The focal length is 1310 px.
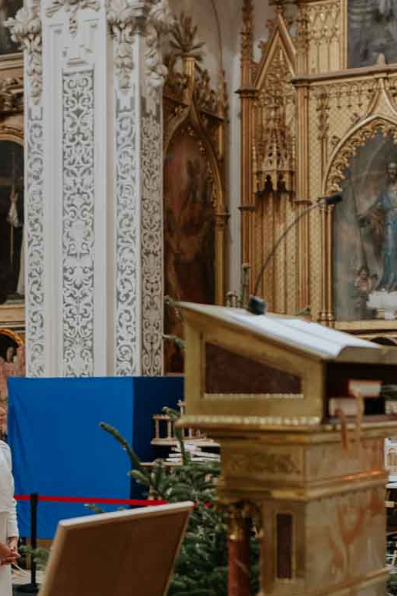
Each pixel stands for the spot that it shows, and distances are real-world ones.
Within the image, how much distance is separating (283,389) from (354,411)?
18cm

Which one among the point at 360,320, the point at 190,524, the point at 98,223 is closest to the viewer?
the point at 190,524

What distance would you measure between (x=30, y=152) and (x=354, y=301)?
165 inches

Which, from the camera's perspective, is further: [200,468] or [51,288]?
[51,288]

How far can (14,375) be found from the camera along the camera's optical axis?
1490cm

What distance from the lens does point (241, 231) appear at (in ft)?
51.2

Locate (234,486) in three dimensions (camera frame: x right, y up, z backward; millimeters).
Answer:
(82, -424, -2929)

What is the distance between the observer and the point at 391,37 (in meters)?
15.0

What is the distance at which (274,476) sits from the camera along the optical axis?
2897mm

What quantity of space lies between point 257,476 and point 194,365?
0.29 metres

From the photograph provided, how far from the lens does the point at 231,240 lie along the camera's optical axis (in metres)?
15.6

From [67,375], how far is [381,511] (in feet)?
30.9

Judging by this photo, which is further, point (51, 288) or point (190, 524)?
point (51, 288)

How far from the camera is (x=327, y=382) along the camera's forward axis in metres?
2.93

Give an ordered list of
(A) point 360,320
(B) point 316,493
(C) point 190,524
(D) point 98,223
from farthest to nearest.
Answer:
(A) point 360,320 → (D) point 98,223 → (C) point 190,524 → (B) point 316,493

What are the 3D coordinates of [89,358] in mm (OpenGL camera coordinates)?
(-1035, -574, -12449)

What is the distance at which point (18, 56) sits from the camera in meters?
16.1

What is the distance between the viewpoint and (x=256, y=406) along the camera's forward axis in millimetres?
2896

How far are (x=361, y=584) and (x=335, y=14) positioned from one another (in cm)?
1277

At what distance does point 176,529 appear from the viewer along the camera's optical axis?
3310 mm

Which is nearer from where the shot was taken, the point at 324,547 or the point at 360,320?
the point at 324,547

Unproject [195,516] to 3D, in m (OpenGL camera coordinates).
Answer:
(-0.01, -0.68, -4.03)

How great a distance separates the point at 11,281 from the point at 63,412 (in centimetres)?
418
